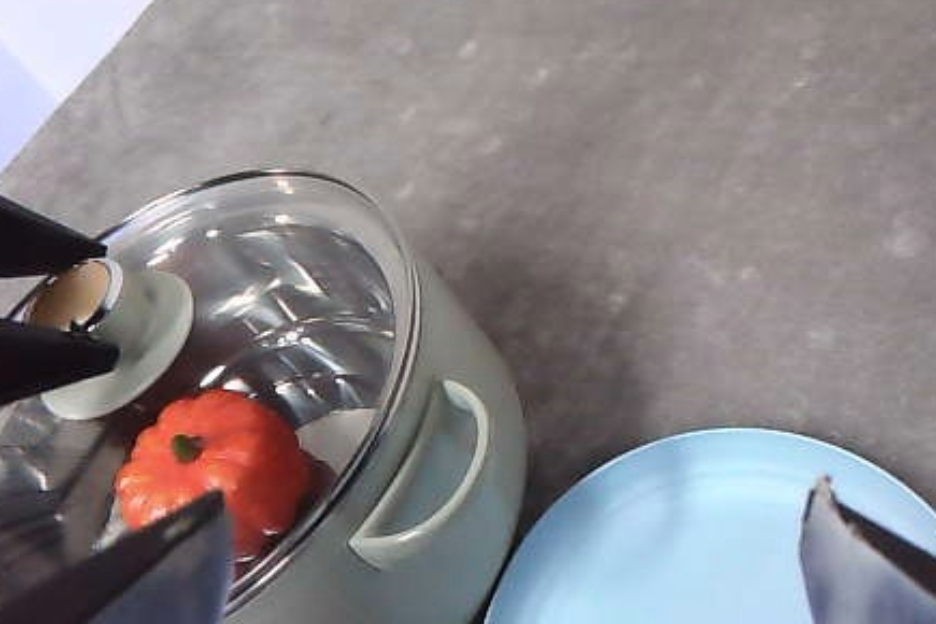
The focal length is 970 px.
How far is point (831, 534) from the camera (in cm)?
11.9
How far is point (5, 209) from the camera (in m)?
0.363
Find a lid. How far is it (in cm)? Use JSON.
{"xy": [293, 276], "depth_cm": 47.8}
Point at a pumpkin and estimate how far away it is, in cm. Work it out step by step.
Pixel: (211, 440)
Edge pixels: (134, 445), (303, 494)
Span in pixels = √((303 − 134)² + (494 − 445)²) = 176 px
True span ≈ 7.7 cm
Distance from the camera = focal length × true span / span in pixels = 970 × 7.7 / 176 = 42.4 cm
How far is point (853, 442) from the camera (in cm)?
42.1
